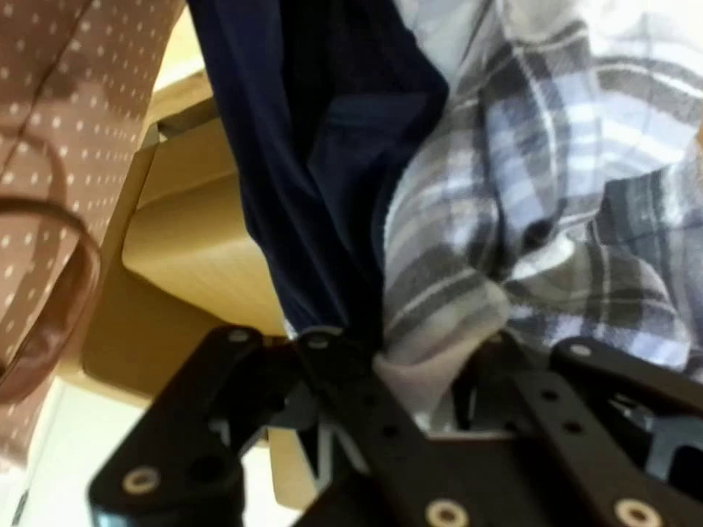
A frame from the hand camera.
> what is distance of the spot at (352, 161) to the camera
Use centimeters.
17.1 cm
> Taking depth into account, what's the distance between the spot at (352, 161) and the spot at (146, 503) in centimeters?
12.0 cm
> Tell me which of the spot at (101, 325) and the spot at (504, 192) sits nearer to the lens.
the spot at (504, 192)
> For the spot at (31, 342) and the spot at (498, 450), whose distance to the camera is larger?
the spot at (31, 342)
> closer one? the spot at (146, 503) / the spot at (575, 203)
the spot at (146, 503)
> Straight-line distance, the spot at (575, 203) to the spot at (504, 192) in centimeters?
1.9 cm
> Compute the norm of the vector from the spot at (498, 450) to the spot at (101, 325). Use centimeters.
112.0 cm
